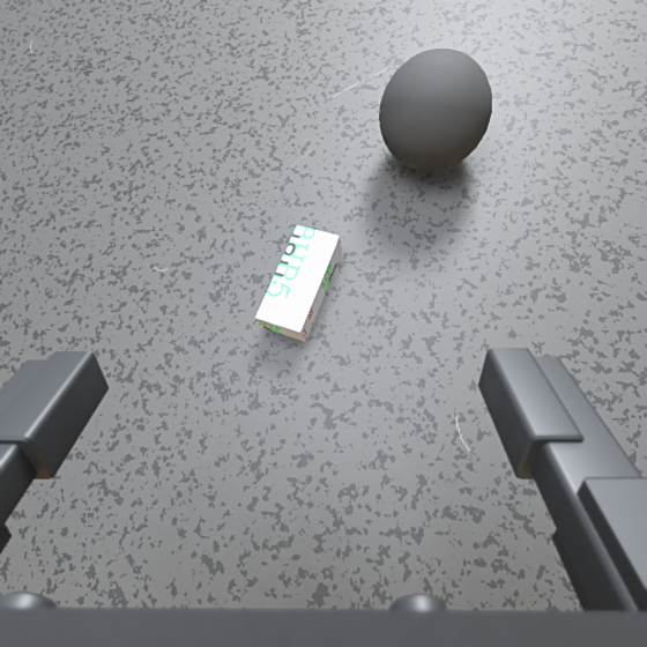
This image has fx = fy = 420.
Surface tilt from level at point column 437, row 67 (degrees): 6
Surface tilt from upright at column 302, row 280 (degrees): 90
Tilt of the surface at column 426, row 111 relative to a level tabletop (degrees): 47
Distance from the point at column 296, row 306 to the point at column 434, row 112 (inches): 4.4
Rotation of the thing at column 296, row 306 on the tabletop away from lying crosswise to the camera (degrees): 69
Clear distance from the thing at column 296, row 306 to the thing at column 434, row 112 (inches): 2.1
